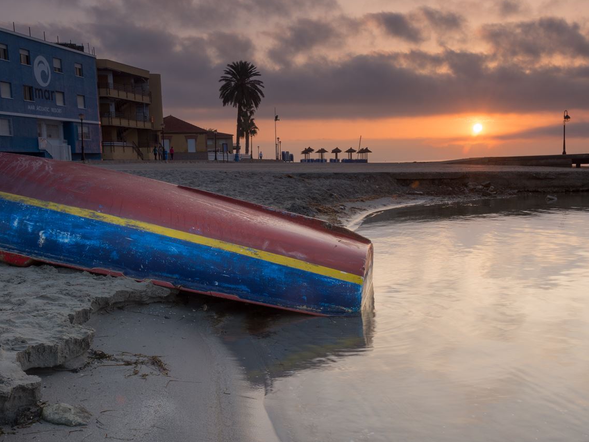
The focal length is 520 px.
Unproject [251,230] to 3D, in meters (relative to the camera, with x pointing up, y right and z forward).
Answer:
(-0.09, -0.42, 5.18)

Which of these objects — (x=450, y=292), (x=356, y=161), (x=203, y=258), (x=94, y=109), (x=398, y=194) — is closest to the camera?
(x=203, y=258)

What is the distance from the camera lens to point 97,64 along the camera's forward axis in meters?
42.4

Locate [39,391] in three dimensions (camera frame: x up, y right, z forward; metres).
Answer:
(-0.92, -1.37, 2.87)

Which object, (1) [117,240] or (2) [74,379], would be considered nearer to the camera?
(2) [74,379]

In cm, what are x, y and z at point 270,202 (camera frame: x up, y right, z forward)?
(45, -58, 1267)

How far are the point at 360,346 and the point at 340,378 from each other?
66 cm

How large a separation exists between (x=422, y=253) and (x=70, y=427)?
24.1ft

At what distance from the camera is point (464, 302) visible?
6135 millimetres

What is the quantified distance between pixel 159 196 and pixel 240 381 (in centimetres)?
249

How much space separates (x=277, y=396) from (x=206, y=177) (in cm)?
1252

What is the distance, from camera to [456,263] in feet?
27.8

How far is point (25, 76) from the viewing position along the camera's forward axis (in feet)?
107

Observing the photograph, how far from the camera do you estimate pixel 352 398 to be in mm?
3526

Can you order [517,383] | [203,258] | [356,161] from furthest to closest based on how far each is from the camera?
[356,161]
[203,258]
[517,383]

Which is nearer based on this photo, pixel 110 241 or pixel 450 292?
pixel 110 241

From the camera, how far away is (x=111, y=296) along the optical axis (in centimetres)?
461

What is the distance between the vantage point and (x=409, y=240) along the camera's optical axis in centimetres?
1054

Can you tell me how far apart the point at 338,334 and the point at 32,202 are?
10.6ft

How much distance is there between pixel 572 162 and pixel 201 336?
65.2 m

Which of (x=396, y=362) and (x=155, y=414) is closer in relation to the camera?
(x=155, y=414)

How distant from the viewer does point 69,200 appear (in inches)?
203

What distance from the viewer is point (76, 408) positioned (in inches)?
112
